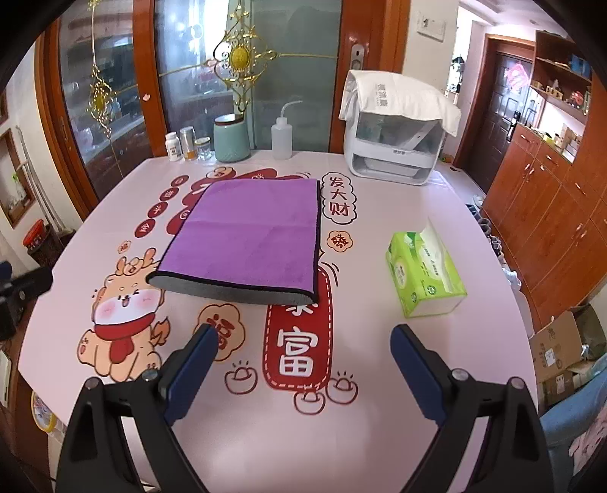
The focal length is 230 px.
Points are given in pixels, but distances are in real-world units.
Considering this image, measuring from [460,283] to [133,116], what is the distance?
2.241m

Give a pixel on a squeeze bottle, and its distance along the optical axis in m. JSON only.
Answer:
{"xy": [282, 137], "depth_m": 0.599}

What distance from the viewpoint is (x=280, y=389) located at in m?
0.261

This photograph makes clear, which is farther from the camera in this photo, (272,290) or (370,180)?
(370,180)

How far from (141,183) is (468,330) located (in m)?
0.922

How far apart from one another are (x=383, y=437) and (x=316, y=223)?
0.391 meters

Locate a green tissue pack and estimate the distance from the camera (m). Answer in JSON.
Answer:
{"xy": [425, 273], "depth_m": 0.306}

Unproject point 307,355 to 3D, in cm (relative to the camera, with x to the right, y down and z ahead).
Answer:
(0.4, 12.7, 29.4)

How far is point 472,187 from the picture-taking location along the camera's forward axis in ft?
7.318

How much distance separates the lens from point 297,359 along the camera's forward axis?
0.950ft

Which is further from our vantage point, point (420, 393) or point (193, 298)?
point (193, 298)

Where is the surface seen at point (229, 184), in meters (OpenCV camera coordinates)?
(-0.188, -0.192, 0.541)

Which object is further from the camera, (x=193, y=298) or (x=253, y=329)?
(x=193, y=298)

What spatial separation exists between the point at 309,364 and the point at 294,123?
70.8 cm

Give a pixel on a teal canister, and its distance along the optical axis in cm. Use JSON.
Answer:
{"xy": [231, 138], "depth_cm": 57.7}

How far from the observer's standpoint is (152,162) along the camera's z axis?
0.680m

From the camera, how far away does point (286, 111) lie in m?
0.637

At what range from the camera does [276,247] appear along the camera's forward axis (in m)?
0.412

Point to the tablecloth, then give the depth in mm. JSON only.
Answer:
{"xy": [379, 417], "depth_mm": 237}

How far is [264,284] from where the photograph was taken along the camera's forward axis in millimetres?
360

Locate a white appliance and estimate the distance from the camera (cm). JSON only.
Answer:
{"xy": [395, 140], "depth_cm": 50.9}

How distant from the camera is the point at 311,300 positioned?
341 mm
